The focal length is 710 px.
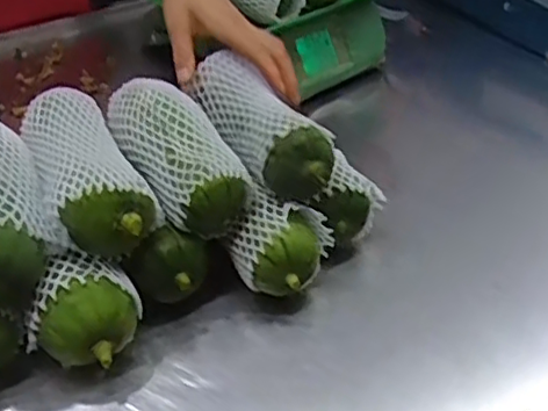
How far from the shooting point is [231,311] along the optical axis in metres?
0.633

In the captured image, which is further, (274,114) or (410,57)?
(410,57)

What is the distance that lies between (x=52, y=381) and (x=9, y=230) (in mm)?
130

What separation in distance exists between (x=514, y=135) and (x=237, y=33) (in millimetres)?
522

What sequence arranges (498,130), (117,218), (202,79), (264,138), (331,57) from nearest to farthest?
1. (117,218)
2. (264,138)
3. (202,79)
4. (331,57)
5. (498,130)

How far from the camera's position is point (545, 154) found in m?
1.030

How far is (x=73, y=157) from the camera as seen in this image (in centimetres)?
59.9

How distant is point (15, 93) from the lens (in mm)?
896

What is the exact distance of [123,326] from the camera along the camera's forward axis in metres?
0.564

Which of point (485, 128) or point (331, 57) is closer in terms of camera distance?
point (331, 57)

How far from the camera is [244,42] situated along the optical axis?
0.651 meters

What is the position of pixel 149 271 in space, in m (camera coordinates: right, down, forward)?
(-0.105, 0.055, 0.596)

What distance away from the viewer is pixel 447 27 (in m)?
1.023

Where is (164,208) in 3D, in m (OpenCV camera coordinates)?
(-0.093, 0.002, 0.600)

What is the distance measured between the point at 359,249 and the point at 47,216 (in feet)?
0.989

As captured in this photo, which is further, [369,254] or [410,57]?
[410,57]

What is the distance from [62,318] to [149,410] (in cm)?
9.8

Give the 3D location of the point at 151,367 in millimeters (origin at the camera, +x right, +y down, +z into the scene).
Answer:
(-101, 133, 586)

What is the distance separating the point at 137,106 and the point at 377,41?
14.99 inches

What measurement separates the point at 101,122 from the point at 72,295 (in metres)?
0.178

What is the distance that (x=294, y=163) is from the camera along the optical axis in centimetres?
59.5

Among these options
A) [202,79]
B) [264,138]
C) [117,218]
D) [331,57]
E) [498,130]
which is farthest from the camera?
[498,130]

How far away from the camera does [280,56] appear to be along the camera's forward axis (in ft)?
2.157
